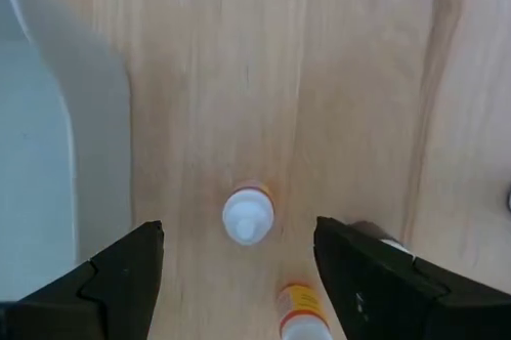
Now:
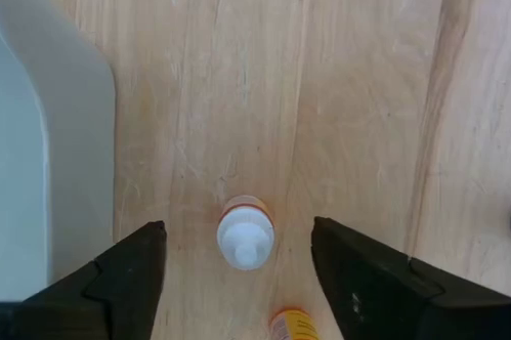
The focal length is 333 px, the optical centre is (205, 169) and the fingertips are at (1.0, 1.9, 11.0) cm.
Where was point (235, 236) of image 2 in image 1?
[236, 213]
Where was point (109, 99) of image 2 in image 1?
[123, 96]
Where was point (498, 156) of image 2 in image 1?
[493, 138]
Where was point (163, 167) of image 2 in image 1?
[175, 155]
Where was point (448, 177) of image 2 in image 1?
[443, 159]
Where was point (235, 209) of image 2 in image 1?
[238, 192]
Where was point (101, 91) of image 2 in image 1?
[117, 88]
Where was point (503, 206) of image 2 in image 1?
[498, 185]
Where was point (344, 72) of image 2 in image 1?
[342, 62]
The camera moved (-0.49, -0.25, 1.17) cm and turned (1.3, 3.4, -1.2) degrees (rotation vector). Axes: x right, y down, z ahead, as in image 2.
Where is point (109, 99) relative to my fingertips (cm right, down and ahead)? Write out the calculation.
Match in image 1: (123, 96)
Lens distortion: small
Without the rotation = (123, 96) rotated by (-1.3, -3.4, 1.2) degrees = (104, 101)
Parallax in x = 104 - 109 = -5 px, too small to triangulate
Depth by eye: about 12.5 cm
Right of the camera = (x - centre x) * depth / focal length = (109 - 205) * 12.5 / 333 = -3.6 cm
Down from the camera = (y - centre y) * depth / focal length = (99 - 169) * 12.5 / 333 = -2.6 cm
From the fingertips = (right, down, depth) - fingertips = (-3.6, -2.6, 12.5) - (1.0, 1.9, 11.0) = (-4.6, -4.5, 1.5) cm
Is that point where the fingertips would close? no
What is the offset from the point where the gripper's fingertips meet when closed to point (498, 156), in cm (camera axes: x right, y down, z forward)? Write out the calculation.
Match in image 1: (493, 138)
Lens distortion: small
Without the rotation = (493, 138) rotated by (-1.3, -3.4, 1.2) degrees = (460, 152)
Parallax in x = 460 - 498 = -38 px
Pixels from centre = 460 - 205 = 255 px
Depth = (focal length * move right - pixels from centre * move ahead) / parallax = (333 * (-0.49) - 255 * 1.17) / (-38) = (-163.17 - 298.35) / (-38) = -461.52 / (-38) = 12.1 cm
Right of the camera: about 10.8 cm
Down from the camera: about -0.5 cm
From the fingertips = (right, down, depth) - fingertips = (10.8, -0.5, 12.1) - (1.0, 1.9, 11.0) = (9.8, -2.4, 1.1) cm
Is that point where the fingertips would close? no
